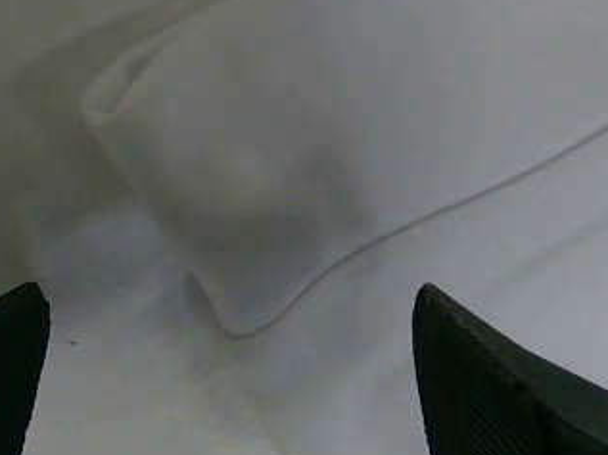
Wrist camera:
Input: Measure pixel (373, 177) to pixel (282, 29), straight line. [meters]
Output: Going straight from pixel (373, 177) to pixel (282, 29) covers 0.045m.
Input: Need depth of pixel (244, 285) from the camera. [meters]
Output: Relative to the camera, pixel (244, 285) sits at a depth of 0.175m.
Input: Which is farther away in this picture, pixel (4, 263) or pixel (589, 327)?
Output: Of pixel (4, 263) and pixel (589, 327), the more remote from the camera is pixel (589, 327).
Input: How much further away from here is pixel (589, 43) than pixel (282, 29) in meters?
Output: Relative to pixel (282, 29), pixel (589, 43) is further back by 0.039m.
